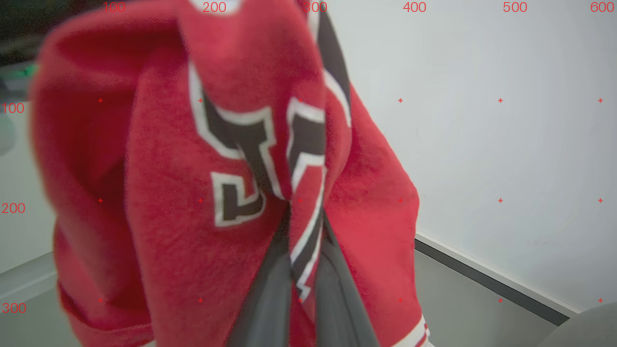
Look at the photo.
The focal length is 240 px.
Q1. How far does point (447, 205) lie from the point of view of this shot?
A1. 663mm.

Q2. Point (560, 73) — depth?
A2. 408mm.

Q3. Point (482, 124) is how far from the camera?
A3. 532mm.

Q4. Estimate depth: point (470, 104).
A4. 534mm.

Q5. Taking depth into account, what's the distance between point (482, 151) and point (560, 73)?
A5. 199mm.

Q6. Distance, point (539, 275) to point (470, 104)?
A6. 459mm.

